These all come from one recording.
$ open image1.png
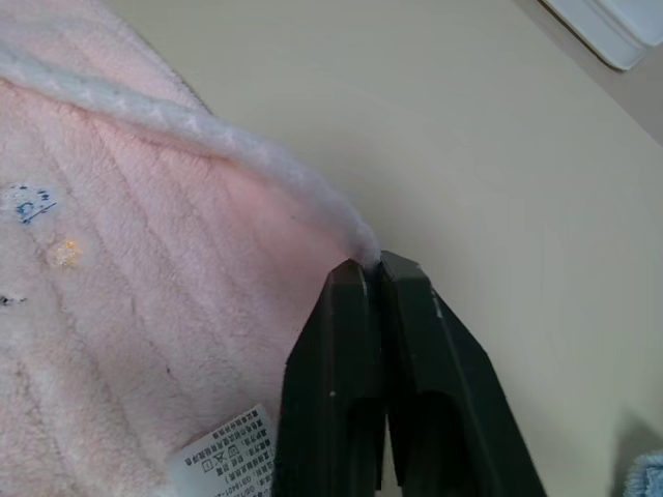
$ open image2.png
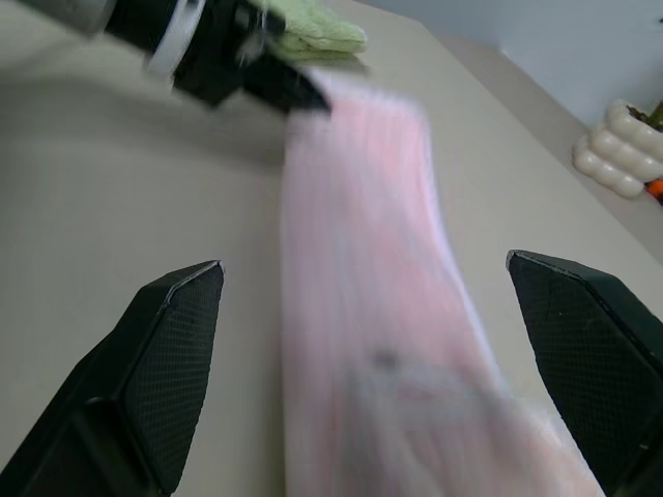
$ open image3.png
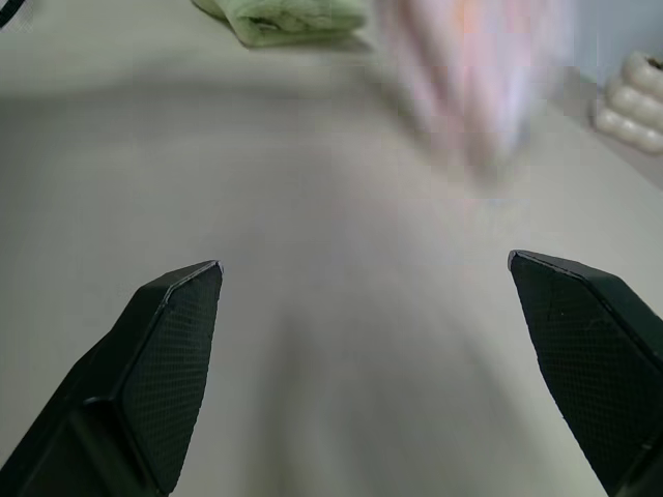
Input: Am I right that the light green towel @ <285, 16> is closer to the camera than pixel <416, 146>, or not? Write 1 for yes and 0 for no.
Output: 0
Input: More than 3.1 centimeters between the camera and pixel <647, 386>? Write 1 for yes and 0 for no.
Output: 1
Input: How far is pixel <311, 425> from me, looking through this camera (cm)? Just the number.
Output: 13.8
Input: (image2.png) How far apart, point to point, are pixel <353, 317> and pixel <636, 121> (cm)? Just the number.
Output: 46.6
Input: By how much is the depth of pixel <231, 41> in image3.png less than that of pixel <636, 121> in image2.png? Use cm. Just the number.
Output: 9.2
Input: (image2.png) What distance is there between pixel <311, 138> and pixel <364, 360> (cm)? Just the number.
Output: 15.8
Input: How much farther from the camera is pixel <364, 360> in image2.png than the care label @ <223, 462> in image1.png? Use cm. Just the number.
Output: 9.5
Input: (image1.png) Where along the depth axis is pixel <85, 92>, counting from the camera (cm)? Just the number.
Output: 10.6
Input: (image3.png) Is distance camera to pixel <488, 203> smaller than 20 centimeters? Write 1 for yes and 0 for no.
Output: 0
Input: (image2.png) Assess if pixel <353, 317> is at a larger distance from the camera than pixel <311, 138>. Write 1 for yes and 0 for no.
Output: 0
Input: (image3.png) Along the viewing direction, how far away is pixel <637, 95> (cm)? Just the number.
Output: 45.0
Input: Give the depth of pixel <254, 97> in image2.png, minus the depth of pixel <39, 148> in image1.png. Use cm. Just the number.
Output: 15.3
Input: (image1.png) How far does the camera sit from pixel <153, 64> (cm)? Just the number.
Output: 12.3
